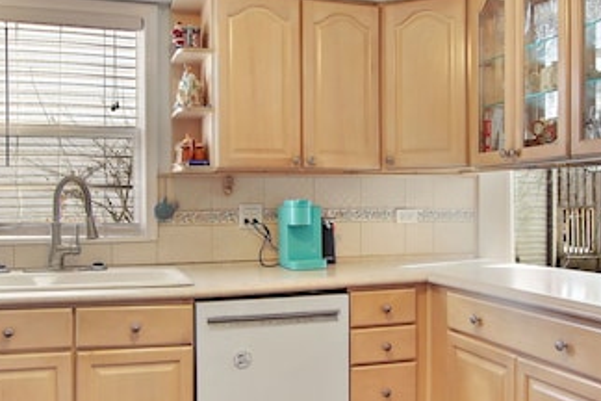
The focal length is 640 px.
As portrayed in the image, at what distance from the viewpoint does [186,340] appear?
91.0 inches

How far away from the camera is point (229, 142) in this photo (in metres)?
2.70

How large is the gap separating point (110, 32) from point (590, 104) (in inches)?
81.6

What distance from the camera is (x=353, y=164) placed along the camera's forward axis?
9.40 ft

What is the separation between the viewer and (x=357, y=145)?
287cm

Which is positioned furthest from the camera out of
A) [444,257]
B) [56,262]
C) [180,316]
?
[444,257]

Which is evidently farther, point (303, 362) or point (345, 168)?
point (345, 168)

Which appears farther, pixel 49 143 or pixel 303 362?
pixel 49 143

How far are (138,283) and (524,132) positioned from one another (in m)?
1.61

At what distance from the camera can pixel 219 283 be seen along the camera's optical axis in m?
2.43

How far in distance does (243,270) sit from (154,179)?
1.95 feet

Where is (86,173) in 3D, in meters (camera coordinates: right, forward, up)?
(-0.97, 2.92, 0.12)

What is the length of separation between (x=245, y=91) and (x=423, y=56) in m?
0.83

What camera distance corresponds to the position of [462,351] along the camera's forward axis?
7.77ft

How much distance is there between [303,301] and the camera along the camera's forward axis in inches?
95.3

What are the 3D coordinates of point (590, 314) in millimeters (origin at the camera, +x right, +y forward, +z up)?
(790, 1715, -310)

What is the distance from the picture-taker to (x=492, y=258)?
3.20 metres

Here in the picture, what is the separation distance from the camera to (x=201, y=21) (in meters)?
2.97

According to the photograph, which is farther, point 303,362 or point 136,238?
point 136,238

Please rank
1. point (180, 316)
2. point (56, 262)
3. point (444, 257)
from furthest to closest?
point (444, 257), point (56, 262), point (180, 316)

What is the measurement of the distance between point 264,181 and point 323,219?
13.4 inches

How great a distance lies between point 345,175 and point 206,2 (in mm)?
1036

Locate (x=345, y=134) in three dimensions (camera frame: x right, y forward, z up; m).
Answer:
(0.20, 2.86, 0.30)
